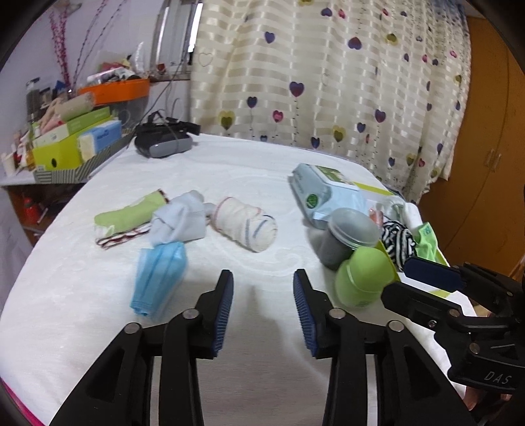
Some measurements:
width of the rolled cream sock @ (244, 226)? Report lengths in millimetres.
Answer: 49 mm
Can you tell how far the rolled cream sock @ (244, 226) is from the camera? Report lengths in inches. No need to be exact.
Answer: 9 in
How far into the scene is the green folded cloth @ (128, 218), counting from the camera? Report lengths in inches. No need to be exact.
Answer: 8 in
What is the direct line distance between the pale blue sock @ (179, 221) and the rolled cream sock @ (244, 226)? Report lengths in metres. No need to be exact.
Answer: 0.07 m
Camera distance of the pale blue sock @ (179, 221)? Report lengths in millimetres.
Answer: 200 mm
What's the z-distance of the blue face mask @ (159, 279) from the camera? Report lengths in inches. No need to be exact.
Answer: 6 in
